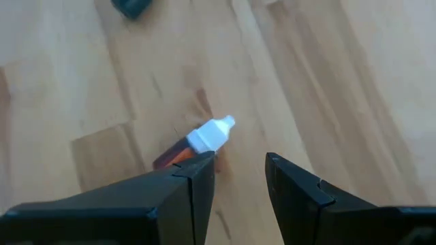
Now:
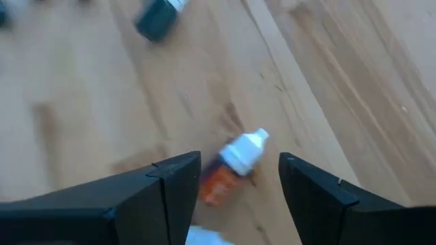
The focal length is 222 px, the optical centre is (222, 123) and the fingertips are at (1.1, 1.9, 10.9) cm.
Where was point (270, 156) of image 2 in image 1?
[235, 144]
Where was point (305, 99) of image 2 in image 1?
[274, 92]
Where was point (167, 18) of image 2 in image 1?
out of view
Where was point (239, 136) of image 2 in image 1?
[207, 121]
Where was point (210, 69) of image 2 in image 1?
[184, 54]
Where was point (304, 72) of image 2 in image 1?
[276, 66]
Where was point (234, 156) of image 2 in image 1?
[200, 141]
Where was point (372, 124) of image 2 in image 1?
[332, 122]
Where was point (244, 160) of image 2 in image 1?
[209, 145]
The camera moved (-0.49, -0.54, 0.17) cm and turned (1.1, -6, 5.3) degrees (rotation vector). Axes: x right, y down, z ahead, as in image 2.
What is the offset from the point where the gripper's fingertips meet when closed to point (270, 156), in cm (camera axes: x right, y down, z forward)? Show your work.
Same point in image 1: (235, 144)
Lens distortion: small
Without the rotation = (235, 144) rotated by (-1.1, 6, -5.3) degrees = (261, 146)
Parallax in y = 146 − 156 = -10 px
Pixels from centre = 146 − 123 = 23 px
Depth = (focal length × move down − pixels from centre × move ahead) / parallax = (222 × (-0.54) − 23 × 0.17) / (-10) = (-119.88 − 3.91) / (-10) = -123.79 / (-10) = 12.4 cm
Right of the camera = (x − centre x) × depth / focal length = (270 − 222) × 12.4 / 222 = 2.7 cm
Down from the camera = (y − centre y) × depth / focal length = (156 − 123) × 12.4 / 222 = 1.8 cm
From the fingertips = (right, down, depth) − fingertips = (2.7, 1.8, 12.4) − (1.1, 1.9, 10.9) = (1.6, -0.1, 1.5) cm
Would closing now pinch that exact spot? maybe
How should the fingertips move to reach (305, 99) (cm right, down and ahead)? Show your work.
Same point in image 1: (274, 92)
Lens distortion: small
Without the rotation = (274, 92) rotated by (-1.1, 6, -5.3) degrees = (296, 90)
Parallax in x = 296 − 305 = -9 px, too small to triangulate
Depth by eye ≈ 12.4 cm
Right of the camera = (x − centre x) × depth / focal length = (305 − 222) × 12.4 / 222 = 4.6 cm
Down from the camera = (y − centre y) × depth / focal length = (99 − 123) × 12.4 / 222 = -1.3 cm
From the fingertips = (right, down, depth) − fingertips = (4.6, -1.3, 12.4) − (1.1, 1.9, 10.9) = (3.5, -3.2, 1.5) cm
Would closing now pinch that exact spot? no
